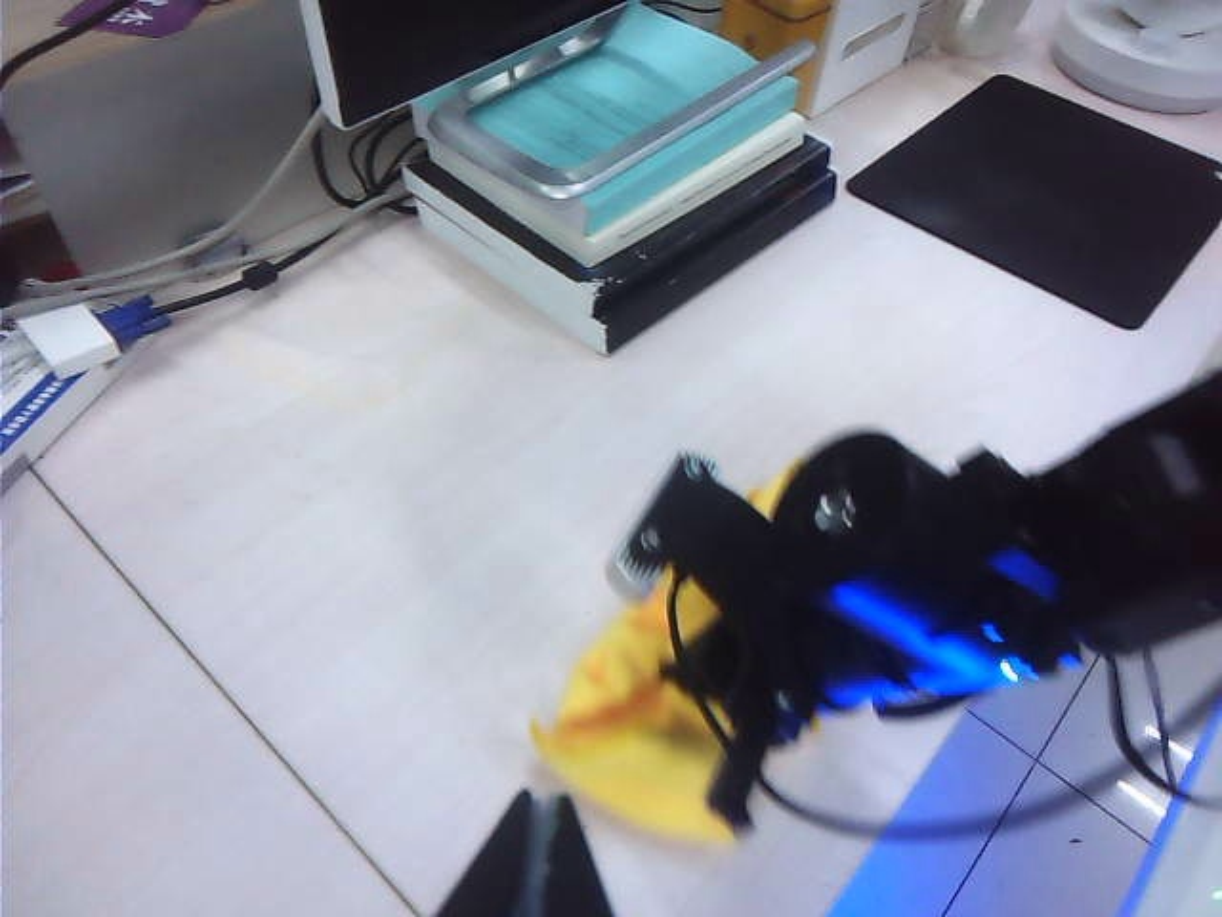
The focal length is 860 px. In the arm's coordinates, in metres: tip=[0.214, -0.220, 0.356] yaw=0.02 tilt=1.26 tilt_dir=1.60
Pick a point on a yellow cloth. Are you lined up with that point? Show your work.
Yellow cloth: pixel (631, 740)
Going straight down, the gripper lands: below the picture
Gap right in the picture ≈ 0.010 m
Gap up in the picture ≈ 0.154 m
Picture right, in the arm's axes = (cos(yaw), sin(yaw)) = (cos(0.02), sin(0.02)) = (1.000, 0.020)
Picture up, in the arm's axes = (-sin(yaw), cos(yaw)) = (-0.020, 1.000)
Move = gap right * picture right + gap up * picture up = 0.010 * (1.000, 0.020) + 0.154 * (-0.020, 1.000) = (0.007, 0.154) m
New position = tip + move = (0.214, -0.220) + (0.007, 0.154) = (0.221, -0.066) m
Length of the move = sqrt(0.007^2 + 0.154^2) = 0.154 m
Lined up (within 0.02 m)? 0.154 >= 0.02, so no
